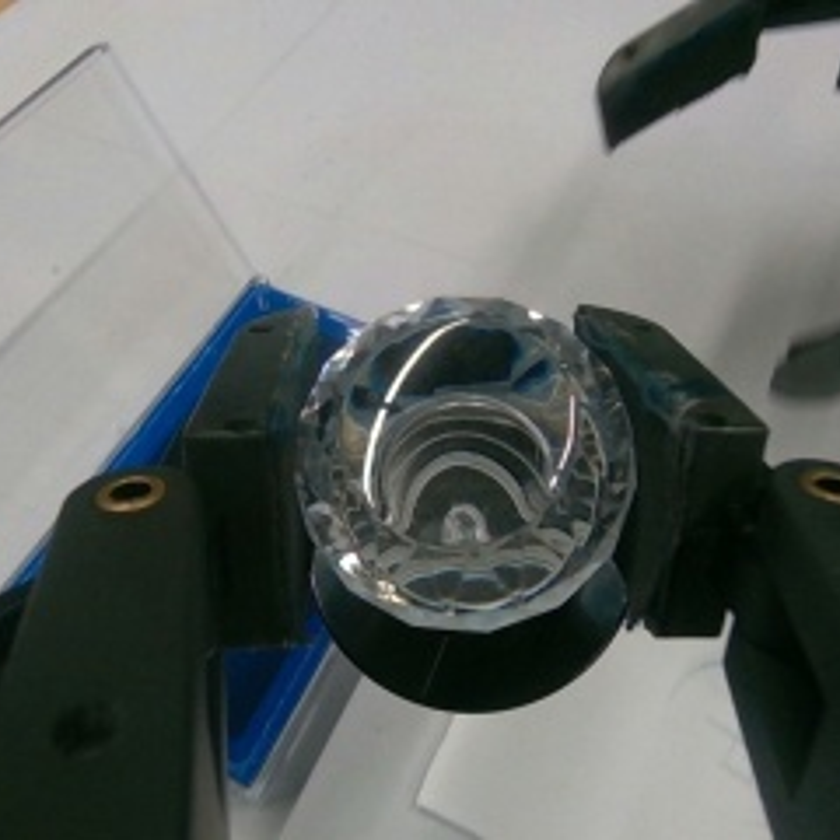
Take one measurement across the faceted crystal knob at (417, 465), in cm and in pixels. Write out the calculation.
Physical span ≈ 3.8 cm
Edge pixels: (302, 465), (631, 465)
Span in the image = 631 − 302 = 329 px
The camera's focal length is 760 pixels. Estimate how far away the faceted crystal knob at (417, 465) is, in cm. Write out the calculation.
Depth = focal length × physical span / span in the image = 760 × 3.8 / 329 = 8.8 cm
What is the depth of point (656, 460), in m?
0.086
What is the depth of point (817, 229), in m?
0.287
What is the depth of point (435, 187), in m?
0.303
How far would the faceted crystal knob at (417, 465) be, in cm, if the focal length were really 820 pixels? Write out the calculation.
Depth = focal length × physical span / span in the image = 820 × 3.8 / 329 = 9.5 cm
